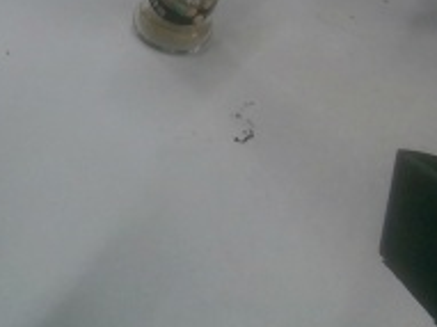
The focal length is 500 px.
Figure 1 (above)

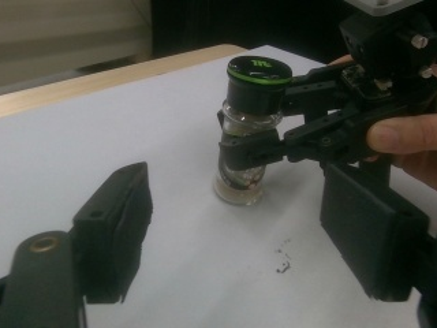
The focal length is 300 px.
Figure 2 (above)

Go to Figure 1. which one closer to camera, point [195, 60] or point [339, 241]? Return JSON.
{"value": "point [339, 241]"}
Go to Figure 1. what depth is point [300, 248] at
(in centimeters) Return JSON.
{"value_cm": 19.3}
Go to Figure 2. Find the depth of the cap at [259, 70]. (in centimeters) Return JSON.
{"value_cm": 18.6}
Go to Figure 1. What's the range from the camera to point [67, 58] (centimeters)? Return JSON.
{"value_cm": 22.5}
